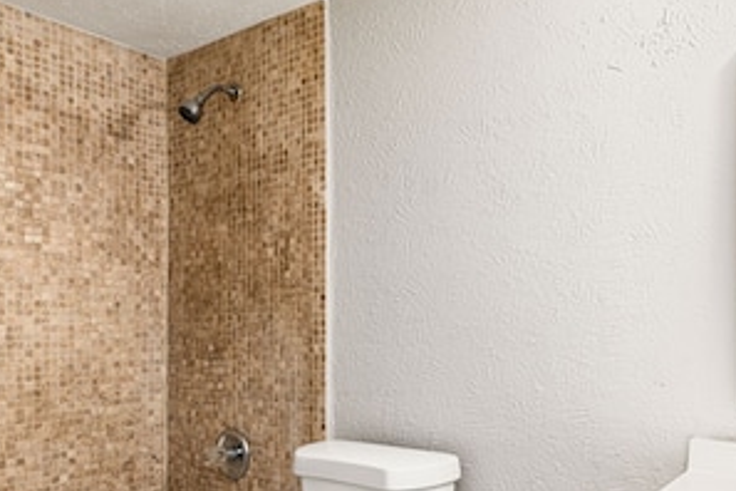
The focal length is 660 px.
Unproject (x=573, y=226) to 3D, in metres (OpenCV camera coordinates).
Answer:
(0.48, -0.04, 1.50)

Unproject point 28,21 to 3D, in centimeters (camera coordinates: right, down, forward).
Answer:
(-101, -65, 223)

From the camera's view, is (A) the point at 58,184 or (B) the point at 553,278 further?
(A) the point at 58,184

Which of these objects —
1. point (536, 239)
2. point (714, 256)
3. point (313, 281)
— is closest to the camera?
point (714, 256)

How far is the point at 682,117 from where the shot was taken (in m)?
1.38

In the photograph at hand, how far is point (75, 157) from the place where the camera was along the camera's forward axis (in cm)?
229

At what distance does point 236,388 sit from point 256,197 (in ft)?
2.02

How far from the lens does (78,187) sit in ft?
7.48

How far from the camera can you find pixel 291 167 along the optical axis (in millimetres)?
2096

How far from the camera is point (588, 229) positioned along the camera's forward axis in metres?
1.48

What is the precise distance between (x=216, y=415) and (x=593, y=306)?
134 centimetres

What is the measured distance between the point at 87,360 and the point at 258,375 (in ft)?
1.91

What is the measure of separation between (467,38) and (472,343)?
78 centimetres

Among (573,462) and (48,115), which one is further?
(48,115)

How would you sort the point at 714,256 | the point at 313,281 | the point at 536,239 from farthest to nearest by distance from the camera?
the point at 313,281, the point at 536,239, the point at 714,256

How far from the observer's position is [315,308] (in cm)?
197

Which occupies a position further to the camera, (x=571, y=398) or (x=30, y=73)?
(x=30, y=73)

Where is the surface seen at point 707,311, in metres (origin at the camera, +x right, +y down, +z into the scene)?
(0.71, 0.14, 1.30)

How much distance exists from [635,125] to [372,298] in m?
0.83

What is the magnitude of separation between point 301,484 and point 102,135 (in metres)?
1.36

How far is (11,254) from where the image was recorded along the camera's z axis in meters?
2.10

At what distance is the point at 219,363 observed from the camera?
223cm

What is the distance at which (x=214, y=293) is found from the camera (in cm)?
228
